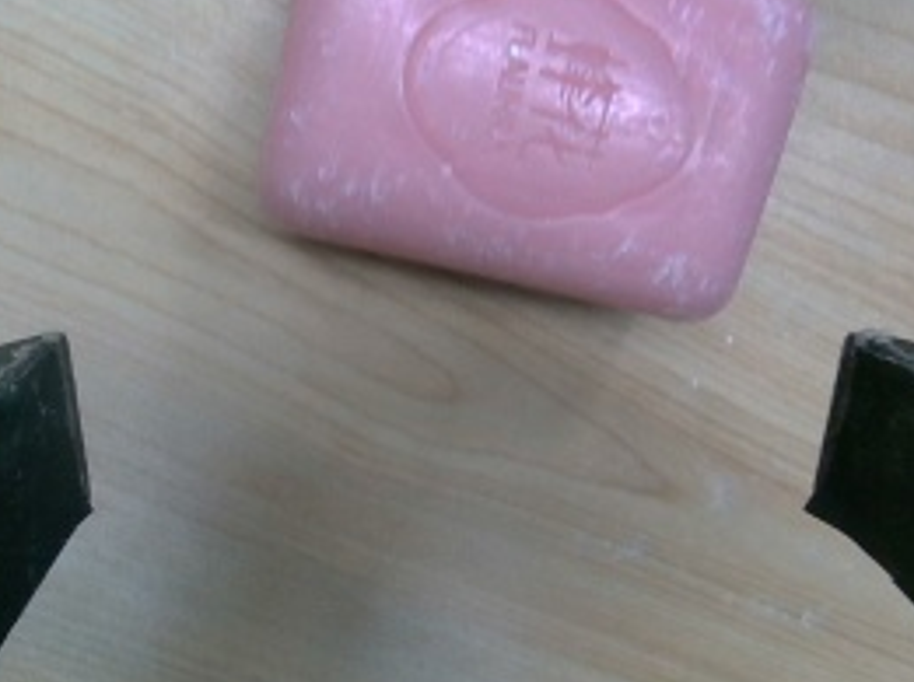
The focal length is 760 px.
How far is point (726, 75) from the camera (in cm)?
10.7
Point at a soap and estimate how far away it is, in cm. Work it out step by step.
Location: (537, 106)
Edges: (286, 43), (777, 156)
Size in the image = sqrt((777 - 286)**2 + (156 - 43)**2) = 504 px
Real size ~ 7.2 cm
Distance from the camera = focal length * real size / size in the image = 760 * 7.2 / 504 = 10.9 cm
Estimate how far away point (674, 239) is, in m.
0.111
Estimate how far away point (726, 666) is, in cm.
16.4
